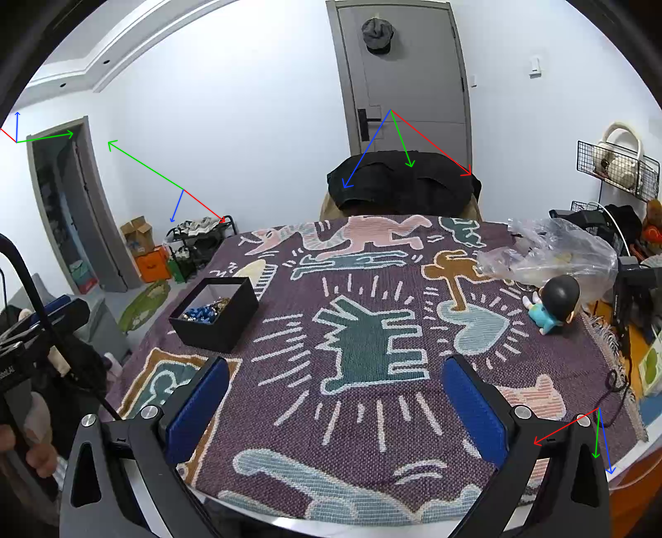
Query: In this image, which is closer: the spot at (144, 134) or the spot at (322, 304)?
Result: The spot at (322, 304)
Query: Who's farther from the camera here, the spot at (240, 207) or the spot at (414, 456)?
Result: The spot at (240, 207)
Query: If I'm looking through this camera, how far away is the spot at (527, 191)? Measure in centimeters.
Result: 91.2 cm
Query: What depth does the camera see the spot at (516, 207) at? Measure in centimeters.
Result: 105.5 cm
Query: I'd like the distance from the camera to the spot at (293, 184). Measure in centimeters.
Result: 177.7 cm
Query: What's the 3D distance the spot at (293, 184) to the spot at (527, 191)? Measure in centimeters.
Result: 154.6 cm
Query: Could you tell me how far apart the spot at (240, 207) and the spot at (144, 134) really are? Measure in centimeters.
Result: 125.6 cm
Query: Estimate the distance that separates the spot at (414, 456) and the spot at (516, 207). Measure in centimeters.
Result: 135.5 cm
